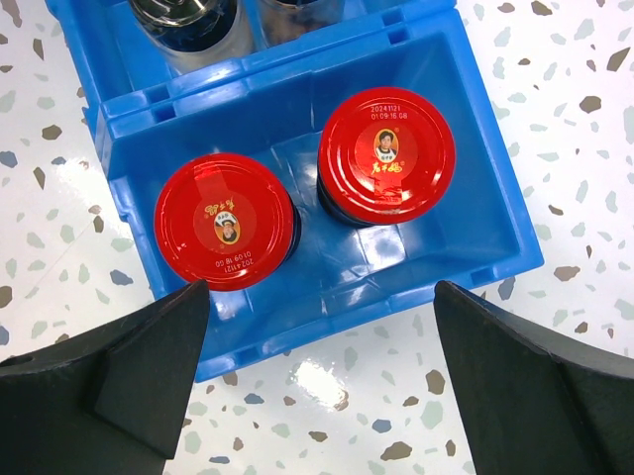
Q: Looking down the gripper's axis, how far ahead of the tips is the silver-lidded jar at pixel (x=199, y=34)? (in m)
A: 0.146 m.
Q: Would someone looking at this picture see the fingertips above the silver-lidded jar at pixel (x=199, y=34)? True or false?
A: False.
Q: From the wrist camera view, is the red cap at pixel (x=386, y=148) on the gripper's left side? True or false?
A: False.
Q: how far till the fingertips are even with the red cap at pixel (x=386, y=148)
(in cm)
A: 7.0 cm.
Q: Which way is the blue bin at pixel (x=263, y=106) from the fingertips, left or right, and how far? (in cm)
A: Left by 3.5 cm.
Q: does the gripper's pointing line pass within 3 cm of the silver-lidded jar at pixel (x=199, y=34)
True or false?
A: False.
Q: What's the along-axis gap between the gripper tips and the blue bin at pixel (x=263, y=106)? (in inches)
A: 5.1 in.
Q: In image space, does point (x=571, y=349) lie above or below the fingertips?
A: Below.
